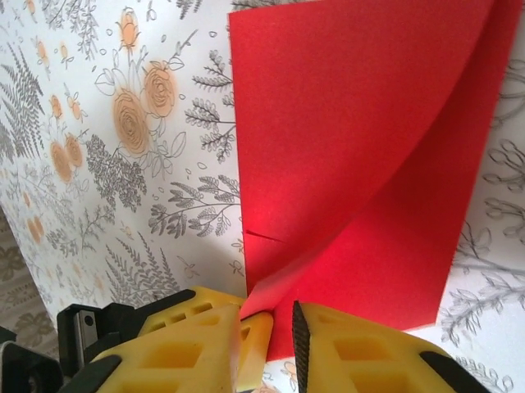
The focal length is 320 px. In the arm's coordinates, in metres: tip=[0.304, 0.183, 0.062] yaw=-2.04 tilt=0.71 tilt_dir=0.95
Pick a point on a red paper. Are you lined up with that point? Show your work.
Red paper: at (365, 100)
Going straight down, the gripper lands at: (345, 253)
Offset right in the picture ≈ 0.003 m
Offset up in the picture ≈ 0.059 m
Picture right, in the arm's axes = (cos(yaw), sin(yaw)) = (cos(-2.04), sin(-2.04)) = (-0.452, -0.892)
Picture up, in the arm's axes = (-sin(yaw), cos(yaw)) = (0.892, -0.452)
Move = offset right × picture right + offset up × picture up = 0.003 × (-0.452, -0.892) + 0.059 × (0.892, -0.452) = (0.051, -0.029) m
New position = tip + move = (0.304, 0.183) + (0.051, -0.029) = (0.355, 0.154) m
Length of the move = √(0.051² + (-0.029)²) = 0.059 m
Lined up (within 0.02 m)? 0.059 ≥ 0.02, so no
